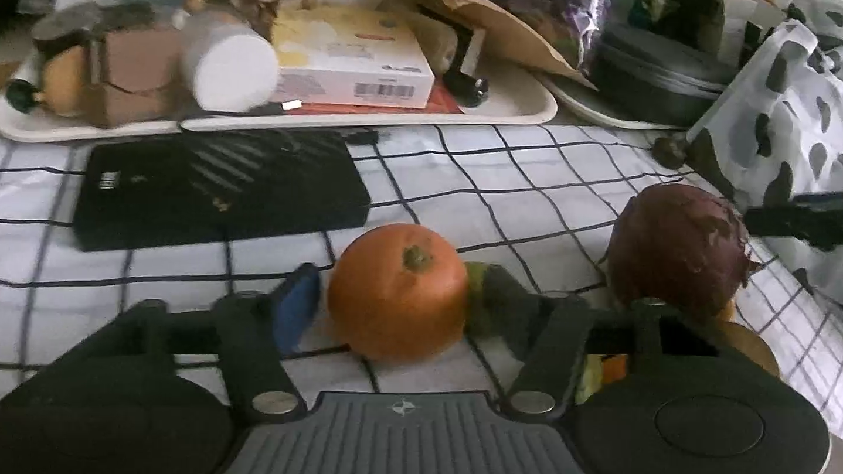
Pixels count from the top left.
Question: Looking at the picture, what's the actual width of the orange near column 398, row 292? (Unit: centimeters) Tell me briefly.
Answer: The orange near column 398, row 292 has a width of 4.8 centimeters.

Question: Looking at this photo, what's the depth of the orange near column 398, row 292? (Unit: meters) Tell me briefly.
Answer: The estimated depth of the orange near column 398, row 292 from the camera is 0.132 meters.

